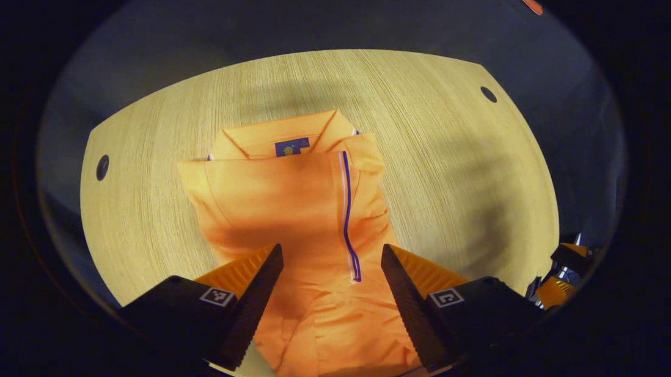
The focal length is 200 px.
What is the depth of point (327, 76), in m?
0.290
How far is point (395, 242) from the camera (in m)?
0.199
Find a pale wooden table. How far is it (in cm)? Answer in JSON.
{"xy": [466, 177], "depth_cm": 24.8}
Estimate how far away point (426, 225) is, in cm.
21.6
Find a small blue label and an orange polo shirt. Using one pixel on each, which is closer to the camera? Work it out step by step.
Small blue label: pixel (291, 147), depth ≈ 22.8 cm
Orange polo shirt: pixel (283, 207), depth ≈ 18.8 cm
Compare the depths: 18.8 < 22.8
Closer: orange polo shirt
